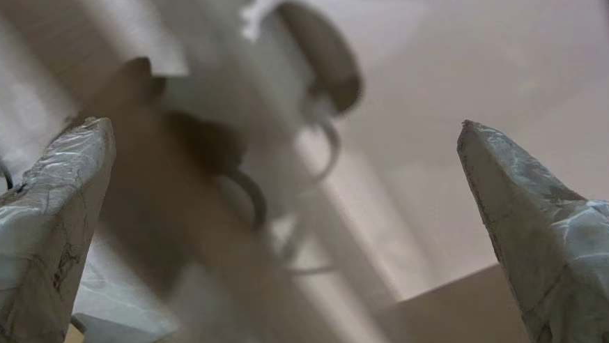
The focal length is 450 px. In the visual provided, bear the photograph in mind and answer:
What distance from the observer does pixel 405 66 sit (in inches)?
13.24

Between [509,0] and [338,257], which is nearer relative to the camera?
[509,0]

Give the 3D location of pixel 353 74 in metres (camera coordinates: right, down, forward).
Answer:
(0.035, -0.071, 0.337)

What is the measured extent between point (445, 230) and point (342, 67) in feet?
0.57

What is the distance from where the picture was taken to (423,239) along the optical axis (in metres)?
0.41

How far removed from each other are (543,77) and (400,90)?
4.02 inches

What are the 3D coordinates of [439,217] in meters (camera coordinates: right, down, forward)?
(0.112, 0.039, 0.399)

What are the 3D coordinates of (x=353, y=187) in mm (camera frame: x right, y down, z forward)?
(39, 13, 382)

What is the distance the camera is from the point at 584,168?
0.38 m

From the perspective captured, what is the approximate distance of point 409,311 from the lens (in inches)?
16.82

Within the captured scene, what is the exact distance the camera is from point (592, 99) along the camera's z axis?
1.168 ft

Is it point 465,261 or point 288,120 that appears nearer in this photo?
point 288,120

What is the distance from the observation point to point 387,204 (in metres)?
0.39

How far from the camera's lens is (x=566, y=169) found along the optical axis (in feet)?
1.26

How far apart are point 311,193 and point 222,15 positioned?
16.0 centimetres

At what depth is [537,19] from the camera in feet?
1.07

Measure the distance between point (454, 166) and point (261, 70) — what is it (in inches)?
6.84

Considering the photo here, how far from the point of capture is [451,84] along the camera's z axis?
345mm

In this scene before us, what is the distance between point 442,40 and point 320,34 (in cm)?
8.6

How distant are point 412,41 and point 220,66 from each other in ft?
0.46
